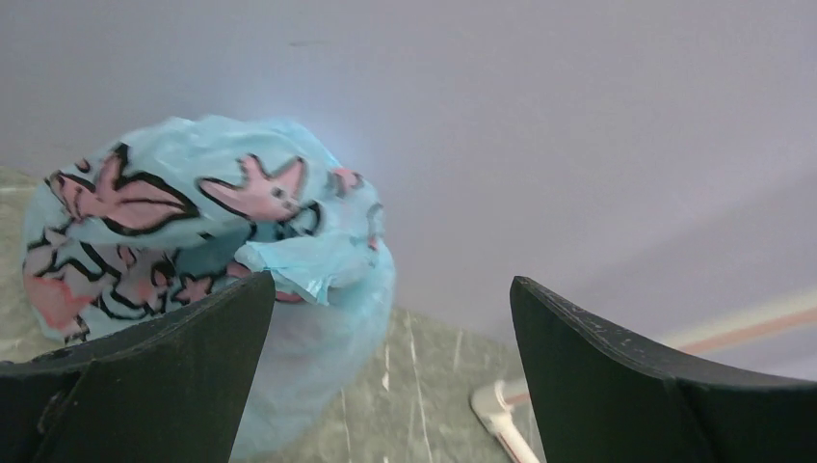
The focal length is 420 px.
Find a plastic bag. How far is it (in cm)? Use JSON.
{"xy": [211, 200], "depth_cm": 20.2}
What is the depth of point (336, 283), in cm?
22.8
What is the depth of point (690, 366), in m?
0.072
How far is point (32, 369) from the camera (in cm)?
6.2
